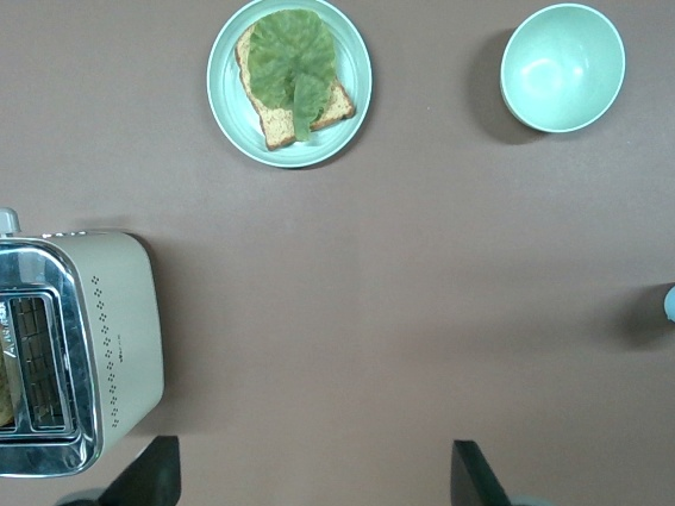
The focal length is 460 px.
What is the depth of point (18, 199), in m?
0.612
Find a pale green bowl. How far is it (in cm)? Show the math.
Pixel: (562, 68)
Edges: (501, 67), (624, 67)
Size in the image = 624 − 501 = 123 px
True size ≈ 13.3 cm
Distance from the camera = focal length × true size / size in the image = 460 × 13.3 / 123 = 49.7 cm
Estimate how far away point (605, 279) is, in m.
0.597
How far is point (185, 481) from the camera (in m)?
0.673
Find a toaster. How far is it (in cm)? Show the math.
Pixel: (70, 298)
Edges: (61, 232), (61, 475)
Size in the image = 475 − 232 = 243 px
True size ≈ 25.7 cm
Distance from the camera = focal length × true size / size in the image = 460 × 25.7 / 243 = 48.7 cm
